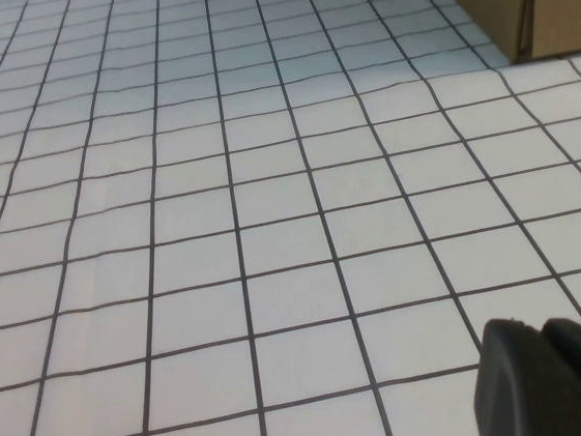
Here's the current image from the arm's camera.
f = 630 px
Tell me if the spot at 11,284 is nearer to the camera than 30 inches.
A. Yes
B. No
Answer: A
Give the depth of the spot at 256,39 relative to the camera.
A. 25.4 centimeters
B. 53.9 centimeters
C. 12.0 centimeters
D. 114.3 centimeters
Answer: B
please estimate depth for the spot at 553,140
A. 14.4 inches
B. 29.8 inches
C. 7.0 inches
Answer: A
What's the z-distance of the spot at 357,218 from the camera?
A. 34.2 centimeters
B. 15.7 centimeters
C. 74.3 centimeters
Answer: A
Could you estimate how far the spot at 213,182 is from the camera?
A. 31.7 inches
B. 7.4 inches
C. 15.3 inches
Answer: C
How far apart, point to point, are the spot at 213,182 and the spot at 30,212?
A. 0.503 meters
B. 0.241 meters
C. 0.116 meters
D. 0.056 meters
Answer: C
